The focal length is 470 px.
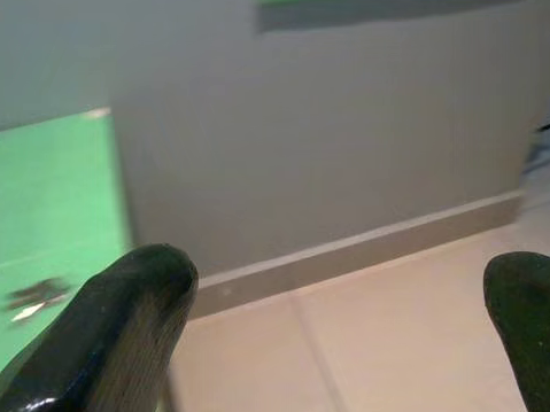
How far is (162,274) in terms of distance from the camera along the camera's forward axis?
0.288ft

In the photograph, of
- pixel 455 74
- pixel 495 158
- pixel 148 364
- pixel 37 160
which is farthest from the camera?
pixel 495 158

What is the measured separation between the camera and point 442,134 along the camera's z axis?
894mm

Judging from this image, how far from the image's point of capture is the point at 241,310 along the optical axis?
3.296 ft

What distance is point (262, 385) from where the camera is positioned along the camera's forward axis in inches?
34.59

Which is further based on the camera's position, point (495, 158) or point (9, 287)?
point (495, 158)

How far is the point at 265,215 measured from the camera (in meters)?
0.895

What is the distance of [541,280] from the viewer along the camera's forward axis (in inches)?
3.11

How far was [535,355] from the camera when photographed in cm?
8.0

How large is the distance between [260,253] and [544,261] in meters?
0.881

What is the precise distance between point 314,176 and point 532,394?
2.603 ft

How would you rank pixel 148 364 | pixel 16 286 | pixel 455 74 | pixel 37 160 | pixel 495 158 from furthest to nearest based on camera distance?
pixel 495 158 > pixel 455 74 > pixel 37 160 > pixel 16 286 > pixel 148 364

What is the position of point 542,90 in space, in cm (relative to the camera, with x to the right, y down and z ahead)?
(53.0, -23.0, 90.3)

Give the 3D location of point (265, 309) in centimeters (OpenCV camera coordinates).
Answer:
(-1.9, 22.2, 99.9)

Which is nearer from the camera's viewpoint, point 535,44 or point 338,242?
point 535,44

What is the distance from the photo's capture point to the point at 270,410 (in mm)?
847

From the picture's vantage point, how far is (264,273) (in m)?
0.986

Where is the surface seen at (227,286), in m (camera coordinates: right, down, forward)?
(-0.097, 0.168, 0.977)

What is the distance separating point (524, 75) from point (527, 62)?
24 millimetres

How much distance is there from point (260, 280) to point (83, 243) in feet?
1.894

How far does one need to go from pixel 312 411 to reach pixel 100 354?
85.9 centimetres

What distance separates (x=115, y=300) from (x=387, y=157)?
85.9cm

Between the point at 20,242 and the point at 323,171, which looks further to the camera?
the point at 323,171
